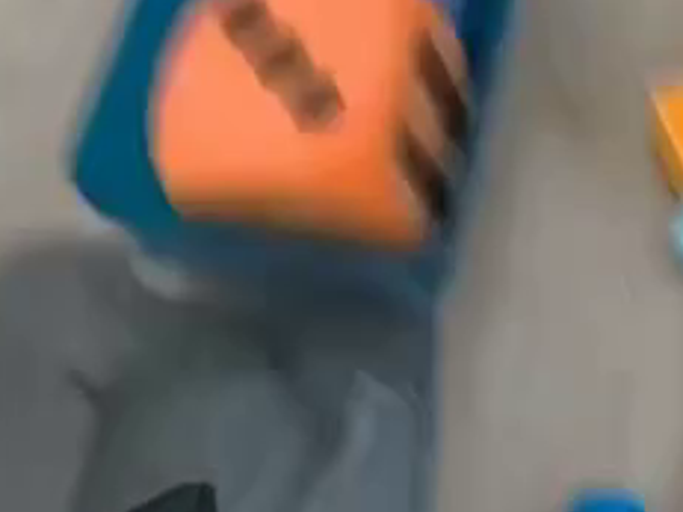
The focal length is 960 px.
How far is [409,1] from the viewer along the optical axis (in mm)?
294

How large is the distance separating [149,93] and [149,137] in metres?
0.016

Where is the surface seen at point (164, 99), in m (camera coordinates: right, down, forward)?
(-0.053, -0.047, 0.301)

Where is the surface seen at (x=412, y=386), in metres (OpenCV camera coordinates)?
(0.025, 0.045, 0.330)

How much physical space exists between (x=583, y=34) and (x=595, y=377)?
0.140m

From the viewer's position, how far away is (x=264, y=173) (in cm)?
28.3

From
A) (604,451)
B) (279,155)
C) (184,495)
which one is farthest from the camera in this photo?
(604,451)

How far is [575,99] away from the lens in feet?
1.202

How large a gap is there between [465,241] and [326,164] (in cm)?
8.9

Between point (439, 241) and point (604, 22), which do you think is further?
point (604, 22)

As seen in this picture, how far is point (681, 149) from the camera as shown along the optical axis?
1.076ft

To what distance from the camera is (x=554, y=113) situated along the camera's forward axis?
36.5 centimetres

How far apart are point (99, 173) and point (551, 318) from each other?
0.158m

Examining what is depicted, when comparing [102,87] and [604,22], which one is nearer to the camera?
[102,87]

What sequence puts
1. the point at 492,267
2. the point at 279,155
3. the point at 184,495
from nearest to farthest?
the point at 184,495 < the point at 279,155 < the point at 492,267

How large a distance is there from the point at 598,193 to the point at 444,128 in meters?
0.085

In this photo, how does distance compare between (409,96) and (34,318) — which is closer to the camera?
(409,96)

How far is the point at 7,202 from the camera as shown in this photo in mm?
387

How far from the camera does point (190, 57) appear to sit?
0.993 ft

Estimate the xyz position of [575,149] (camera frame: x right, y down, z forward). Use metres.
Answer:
(0.088, -0.040, 0.358)

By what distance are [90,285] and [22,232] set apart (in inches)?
1.86

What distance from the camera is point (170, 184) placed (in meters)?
0.296

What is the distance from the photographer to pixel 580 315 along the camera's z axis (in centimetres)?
33.2
